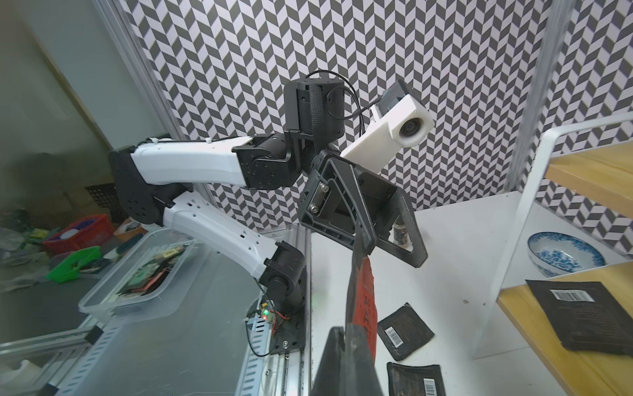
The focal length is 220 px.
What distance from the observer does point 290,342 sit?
0.43m

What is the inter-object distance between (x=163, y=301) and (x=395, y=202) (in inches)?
25.87

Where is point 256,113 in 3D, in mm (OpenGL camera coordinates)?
(-195, 230, -582)

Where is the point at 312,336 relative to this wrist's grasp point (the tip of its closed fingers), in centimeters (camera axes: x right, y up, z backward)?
(-4.2, -19.0, -34.6)

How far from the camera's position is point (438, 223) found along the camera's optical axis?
662mm

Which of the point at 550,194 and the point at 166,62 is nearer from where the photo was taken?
the point at 166,62

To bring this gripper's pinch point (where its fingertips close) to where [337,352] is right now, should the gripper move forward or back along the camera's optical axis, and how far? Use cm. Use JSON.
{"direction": "back", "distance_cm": 2.2}

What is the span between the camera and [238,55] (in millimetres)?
513

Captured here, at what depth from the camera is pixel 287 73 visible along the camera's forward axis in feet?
1.78

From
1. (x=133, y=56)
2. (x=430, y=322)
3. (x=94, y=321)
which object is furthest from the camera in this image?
(x=94, y=321)

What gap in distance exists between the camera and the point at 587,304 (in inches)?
9.47

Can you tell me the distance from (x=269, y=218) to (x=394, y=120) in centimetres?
63.7

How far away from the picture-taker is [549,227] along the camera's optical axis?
0.58 m

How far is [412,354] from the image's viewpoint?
1.272ft

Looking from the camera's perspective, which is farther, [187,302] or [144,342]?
[187,302]

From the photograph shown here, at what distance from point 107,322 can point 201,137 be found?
0.49 metres

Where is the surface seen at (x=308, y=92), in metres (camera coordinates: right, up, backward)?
(-0.024, 0.117, -0.242)

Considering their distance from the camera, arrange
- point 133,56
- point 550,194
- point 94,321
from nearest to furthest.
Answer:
point 133,56
point 94,321
point 550,194

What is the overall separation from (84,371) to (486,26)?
1.14 meters

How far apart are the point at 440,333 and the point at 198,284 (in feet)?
1.95

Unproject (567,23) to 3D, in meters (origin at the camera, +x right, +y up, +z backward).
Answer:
(0.554, 0.405, -0.519)

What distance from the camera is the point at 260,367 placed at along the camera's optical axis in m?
0.41

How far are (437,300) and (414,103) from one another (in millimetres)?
413

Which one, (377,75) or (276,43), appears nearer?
(276,43)

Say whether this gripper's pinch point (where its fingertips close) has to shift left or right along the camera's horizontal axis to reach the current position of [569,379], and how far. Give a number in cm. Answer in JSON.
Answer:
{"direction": "right", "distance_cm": 21.1}

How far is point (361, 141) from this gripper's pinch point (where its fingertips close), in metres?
0.16

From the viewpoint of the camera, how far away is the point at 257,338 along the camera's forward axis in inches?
17.78
